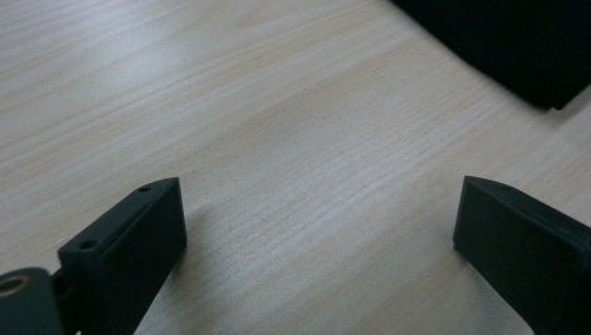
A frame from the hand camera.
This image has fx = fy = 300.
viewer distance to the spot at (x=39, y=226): 4.3 in
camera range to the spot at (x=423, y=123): 5.2 in
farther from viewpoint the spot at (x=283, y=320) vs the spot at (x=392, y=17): the spot at (x=392, y=17)
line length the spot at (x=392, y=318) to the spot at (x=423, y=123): 3.2 in
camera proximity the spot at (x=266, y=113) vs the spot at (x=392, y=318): the spot at (x=392, y=318)
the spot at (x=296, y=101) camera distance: 5.4 in
